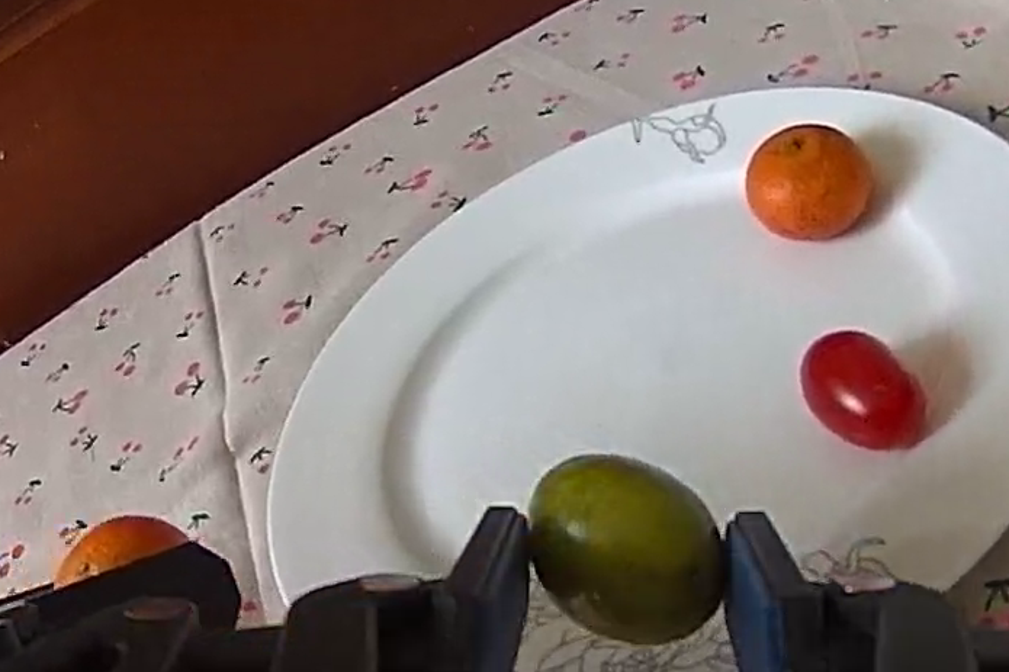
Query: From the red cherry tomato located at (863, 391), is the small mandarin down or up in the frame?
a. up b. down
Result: a
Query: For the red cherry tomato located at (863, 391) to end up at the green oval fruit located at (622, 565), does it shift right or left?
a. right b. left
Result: b
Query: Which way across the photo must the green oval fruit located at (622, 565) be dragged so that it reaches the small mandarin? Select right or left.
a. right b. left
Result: a
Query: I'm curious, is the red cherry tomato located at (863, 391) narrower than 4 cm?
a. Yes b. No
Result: a
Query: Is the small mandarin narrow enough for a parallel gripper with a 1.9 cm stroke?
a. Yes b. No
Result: b
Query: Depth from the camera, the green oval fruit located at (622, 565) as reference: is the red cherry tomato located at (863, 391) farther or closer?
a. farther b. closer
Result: a
